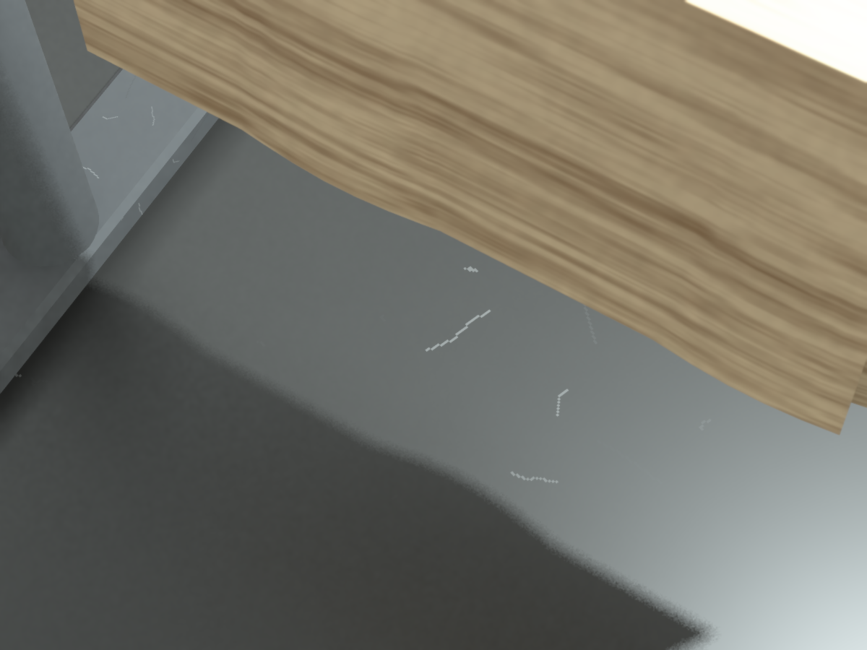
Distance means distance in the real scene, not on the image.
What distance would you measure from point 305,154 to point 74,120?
212 mm

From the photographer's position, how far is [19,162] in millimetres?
482

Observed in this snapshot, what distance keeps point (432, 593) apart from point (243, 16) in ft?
0.631

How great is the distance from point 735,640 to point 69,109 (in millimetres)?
241

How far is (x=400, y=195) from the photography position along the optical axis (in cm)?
36.0

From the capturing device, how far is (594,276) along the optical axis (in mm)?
345

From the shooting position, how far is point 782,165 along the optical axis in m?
0.290

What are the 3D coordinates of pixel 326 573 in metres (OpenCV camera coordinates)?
(-0.027, 0.062, 0.493)

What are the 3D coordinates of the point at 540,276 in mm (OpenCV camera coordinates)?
(19, -9, 356)

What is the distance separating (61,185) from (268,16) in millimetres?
176

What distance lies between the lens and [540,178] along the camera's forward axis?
330 millimetres

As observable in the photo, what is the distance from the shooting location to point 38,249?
51.7 cm

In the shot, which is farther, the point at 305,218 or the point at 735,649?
the point at 305,218

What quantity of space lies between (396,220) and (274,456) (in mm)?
77

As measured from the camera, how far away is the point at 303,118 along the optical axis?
35.7cm

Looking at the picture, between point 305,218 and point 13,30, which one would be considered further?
point 305,218

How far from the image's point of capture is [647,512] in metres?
0.497

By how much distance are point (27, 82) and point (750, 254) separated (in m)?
0.214

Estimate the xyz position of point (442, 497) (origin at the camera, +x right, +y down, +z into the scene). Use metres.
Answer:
(0.002, 0.044, 0.501)

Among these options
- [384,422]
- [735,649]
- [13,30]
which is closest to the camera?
[13,30]

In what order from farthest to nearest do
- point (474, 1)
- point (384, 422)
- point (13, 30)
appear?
point (384, 422), point (13, 30), point (474, 1)

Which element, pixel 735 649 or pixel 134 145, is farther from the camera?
pixel 134 145

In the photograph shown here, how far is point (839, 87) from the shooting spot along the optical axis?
270mm
